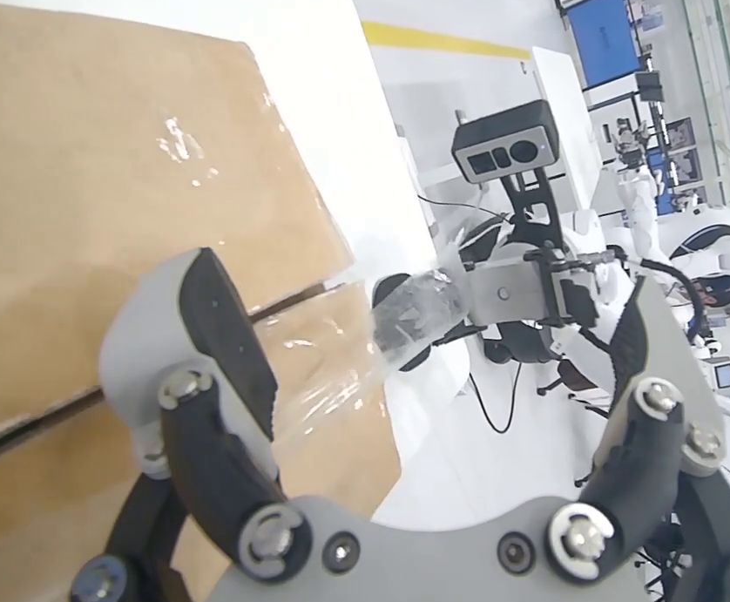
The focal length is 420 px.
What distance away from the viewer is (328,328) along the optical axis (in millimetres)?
203

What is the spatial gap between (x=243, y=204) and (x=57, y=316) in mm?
74

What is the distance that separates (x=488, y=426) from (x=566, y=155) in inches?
52.17

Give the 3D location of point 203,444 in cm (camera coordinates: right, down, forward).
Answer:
(-2.7, 2.4, 7.8)

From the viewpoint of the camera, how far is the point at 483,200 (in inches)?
90.86

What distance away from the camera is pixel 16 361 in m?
0.120

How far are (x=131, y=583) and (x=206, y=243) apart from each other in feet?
0.366

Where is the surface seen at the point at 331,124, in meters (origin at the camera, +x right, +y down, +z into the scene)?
(-0.040, -0.206, 0.477)

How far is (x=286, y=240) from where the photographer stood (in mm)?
186

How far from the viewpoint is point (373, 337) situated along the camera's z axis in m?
0.229

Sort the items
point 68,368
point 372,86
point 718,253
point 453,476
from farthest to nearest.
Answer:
point 453,476
point 718,253
point 372,86
point 68,368

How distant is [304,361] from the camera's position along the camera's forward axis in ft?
0.629

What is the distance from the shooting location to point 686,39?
5083mm

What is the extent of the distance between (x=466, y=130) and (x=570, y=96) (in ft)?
5.389

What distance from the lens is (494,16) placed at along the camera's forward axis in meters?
3.027

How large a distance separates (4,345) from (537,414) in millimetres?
2717

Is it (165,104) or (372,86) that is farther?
(372,86)

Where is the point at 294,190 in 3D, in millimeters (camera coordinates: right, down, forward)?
(-32, -52, 196)

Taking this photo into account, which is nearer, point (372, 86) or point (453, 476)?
point (372, 86)

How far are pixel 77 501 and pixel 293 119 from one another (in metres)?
0.391

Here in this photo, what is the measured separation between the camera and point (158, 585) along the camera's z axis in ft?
0.256

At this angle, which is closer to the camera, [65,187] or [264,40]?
[65,187]

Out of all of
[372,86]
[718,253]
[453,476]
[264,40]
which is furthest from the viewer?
[453,476]
